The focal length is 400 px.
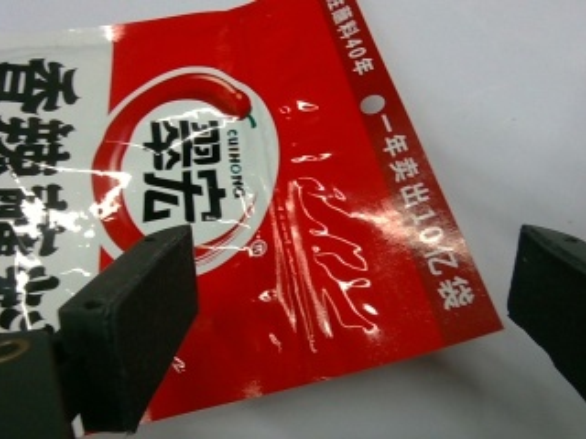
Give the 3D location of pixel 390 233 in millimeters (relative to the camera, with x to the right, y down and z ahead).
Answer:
(27, 4, 107)

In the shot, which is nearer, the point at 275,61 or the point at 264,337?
the point at 264,337

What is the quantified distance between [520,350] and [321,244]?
0.065 m

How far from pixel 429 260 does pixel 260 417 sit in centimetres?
6.0

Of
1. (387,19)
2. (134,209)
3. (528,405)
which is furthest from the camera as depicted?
(387,19)

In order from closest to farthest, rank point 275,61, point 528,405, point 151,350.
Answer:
point 151,350
point 528,405
point 275,61

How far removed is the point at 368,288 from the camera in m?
0.102

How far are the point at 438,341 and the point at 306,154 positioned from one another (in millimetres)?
68

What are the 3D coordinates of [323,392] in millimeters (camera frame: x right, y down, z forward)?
(8, 47, 106)

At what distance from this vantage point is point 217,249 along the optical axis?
4.66 inches

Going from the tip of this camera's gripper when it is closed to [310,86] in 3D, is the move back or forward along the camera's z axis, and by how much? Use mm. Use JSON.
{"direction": "forward", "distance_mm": 29}

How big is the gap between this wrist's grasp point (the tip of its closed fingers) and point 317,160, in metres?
0.030

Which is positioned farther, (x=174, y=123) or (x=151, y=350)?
(x=174, y=123)

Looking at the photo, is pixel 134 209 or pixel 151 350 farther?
pixel 134 209

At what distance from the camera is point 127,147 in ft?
0.464

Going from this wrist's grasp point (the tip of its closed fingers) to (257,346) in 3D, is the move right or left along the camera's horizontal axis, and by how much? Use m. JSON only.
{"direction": "left", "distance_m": 0.025}

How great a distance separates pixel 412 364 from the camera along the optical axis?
0.109 metres

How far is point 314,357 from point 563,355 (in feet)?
0.177

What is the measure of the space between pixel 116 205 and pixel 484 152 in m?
0.128

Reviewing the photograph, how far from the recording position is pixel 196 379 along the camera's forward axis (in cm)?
10.2

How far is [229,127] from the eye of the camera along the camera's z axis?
0.464ft

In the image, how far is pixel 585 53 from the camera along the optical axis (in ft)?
0.536

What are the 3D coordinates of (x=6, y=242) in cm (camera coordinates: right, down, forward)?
(-8.4, 0.7, 12.2)

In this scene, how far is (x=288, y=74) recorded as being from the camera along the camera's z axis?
14.6cm

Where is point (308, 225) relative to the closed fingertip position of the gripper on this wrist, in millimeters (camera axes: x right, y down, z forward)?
(-12, -5, 4)

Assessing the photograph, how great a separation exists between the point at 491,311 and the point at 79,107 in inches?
5.99

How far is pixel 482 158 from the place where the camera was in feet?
0.461
